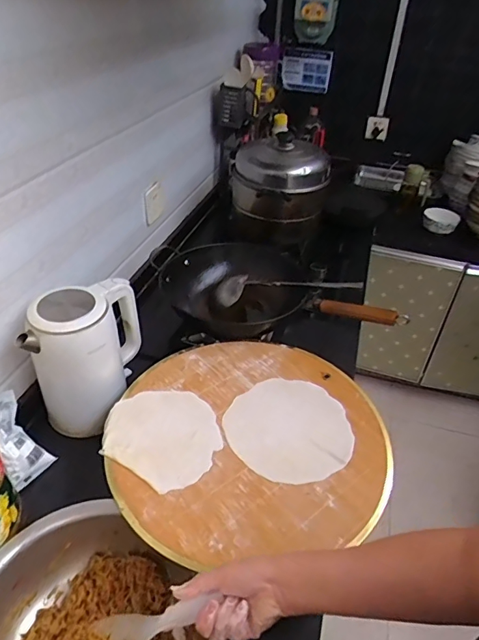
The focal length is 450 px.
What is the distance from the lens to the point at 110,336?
31.43 inches

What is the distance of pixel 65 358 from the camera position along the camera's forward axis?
0.744m

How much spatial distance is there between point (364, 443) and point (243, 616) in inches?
13.97

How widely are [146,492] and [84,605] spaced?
6.20 inches

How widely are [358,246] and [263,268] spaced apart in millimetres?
484

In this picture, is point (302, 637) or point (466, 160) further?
point (466, 160)

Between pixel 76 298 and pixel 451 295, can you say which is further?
pixel 451 295

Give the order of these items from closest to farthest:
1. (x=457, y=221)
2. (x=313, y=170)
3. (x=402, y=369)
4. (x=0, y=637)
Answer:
(x=0, y=637)
(x=313, y=170)
(x=457, y=221)
(x=402, y=369)

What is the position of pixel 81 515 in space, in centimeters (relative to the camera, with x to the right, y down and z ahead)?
(-22.2, 27.4, 63.2)

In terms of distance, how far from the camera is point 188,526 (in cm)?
61.6

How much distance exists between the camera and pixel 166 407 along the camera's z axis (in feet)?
2.542

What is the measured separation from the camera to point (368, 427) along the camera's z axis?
770mm

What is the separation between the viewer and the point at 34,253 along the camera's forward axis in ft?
2.684

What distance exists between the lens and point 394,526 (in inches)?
64.06

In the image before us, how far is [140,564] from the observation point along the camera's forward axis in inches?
25.18

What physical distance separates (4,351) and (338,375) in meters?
0.603

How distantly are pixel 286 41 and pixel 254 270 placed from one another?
1134 mm

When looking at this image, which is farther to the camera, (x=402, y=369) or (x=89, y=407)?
(x=402, y=369)

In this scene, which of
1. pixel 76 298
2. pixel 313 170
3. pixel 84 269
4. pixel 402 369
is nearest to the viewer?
pixel 76 298

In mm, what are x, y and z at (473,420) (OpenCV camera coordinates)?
(973, 416, 1875)

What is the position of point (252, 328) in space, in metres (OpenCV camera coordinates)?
(0.026, 0.018, 0.914)

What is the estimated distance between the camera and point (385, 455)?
0.722 metres

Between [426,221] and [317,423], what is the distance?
41.76 inches
